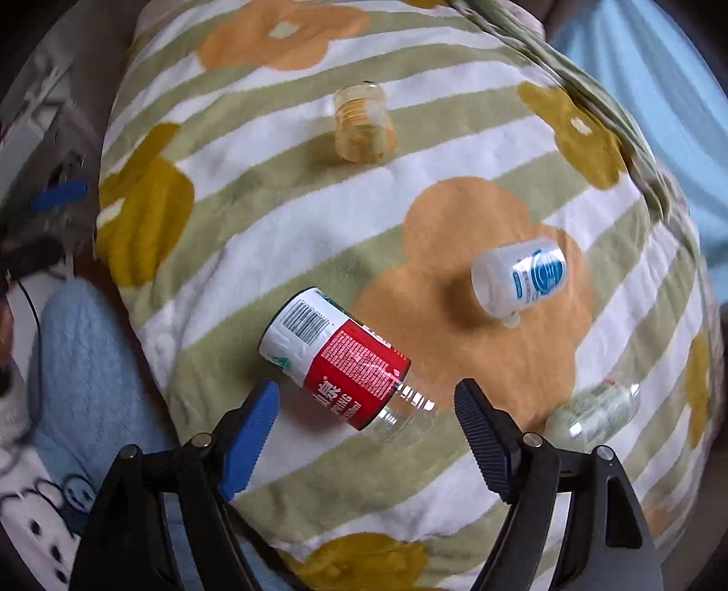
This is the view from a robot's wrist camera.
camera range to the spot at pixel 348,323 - 0.16m
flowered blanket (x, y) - 282,214
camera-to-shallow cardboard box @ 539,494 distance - Can't see any shallow cardboard box
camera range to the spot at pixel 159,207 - 0.21m
